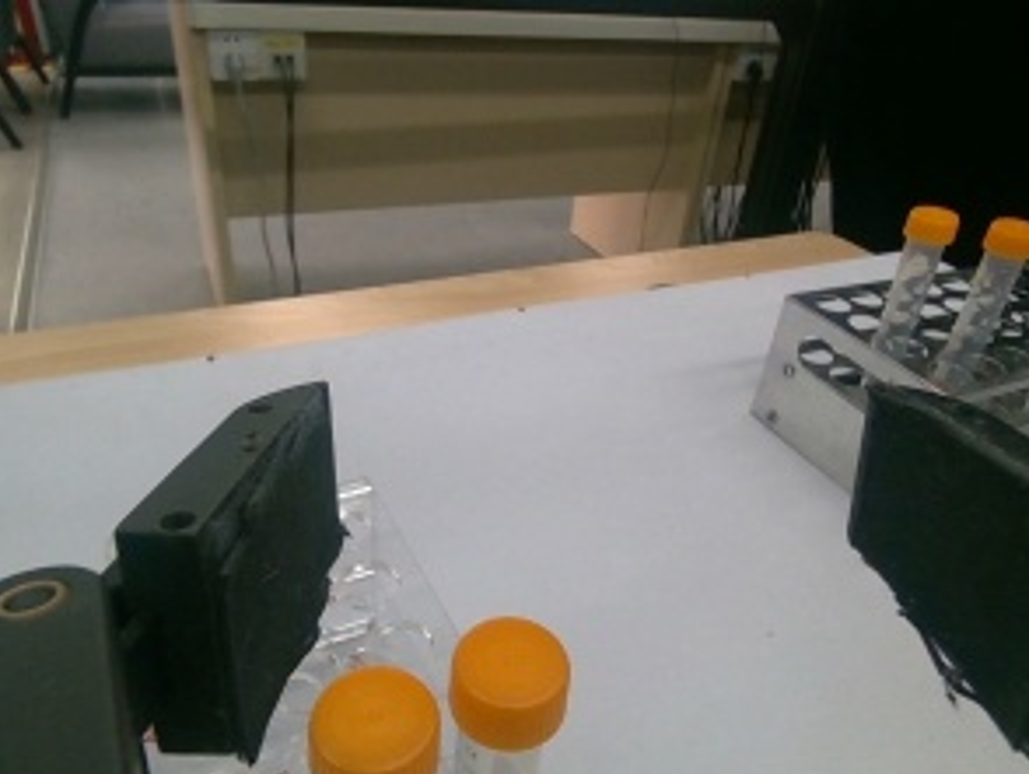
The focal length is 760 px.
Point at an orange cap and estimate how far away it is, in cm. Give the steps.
Pixel: (376, 716)
Edge pixels: (309, 740), (439, 740)
Size in pixels = 439 − 309 = 130 px
True size ≈ 2.0 cm
Depth = focal length × true size / size in pixels = 760 × 2.0 / 130 = 11.7 cm
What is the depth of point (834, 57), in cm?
144.8
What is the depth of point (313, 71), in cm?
144.2
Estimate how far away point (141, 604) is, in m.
0.068
